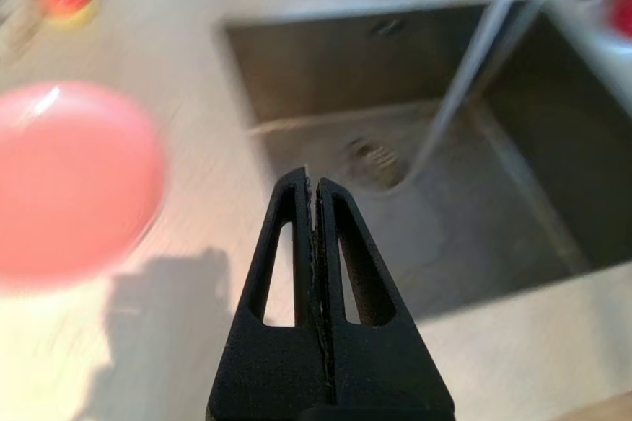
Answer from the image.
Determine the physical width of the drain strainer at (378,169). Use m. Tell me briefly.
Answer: Around 0.092 m across.
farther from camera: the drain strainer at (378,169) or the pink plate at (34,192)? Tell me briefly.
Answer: The drain strainer.
